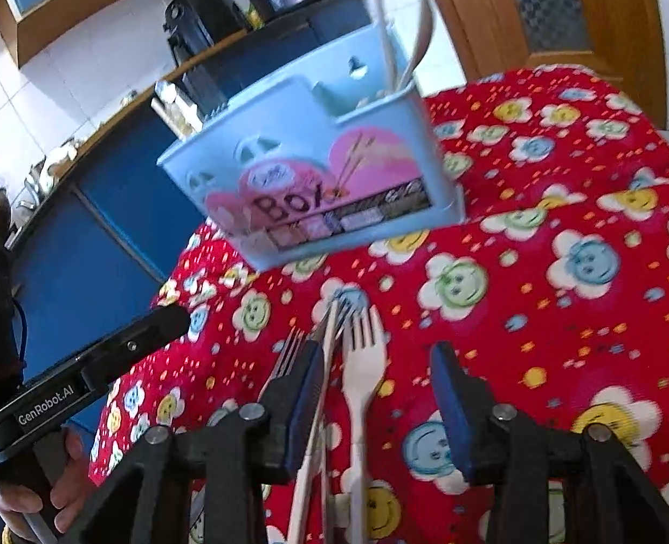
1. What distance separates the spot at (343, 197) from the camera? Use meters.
0.205
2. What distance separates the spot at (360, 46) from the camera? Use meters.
0.180
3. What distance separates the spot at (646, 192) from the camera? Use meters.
0.124
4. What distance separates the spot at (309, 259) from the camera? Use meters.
0.245
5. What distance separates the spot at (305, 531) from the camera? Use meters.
0.126
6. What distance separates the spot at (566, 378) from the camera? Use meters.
0.110
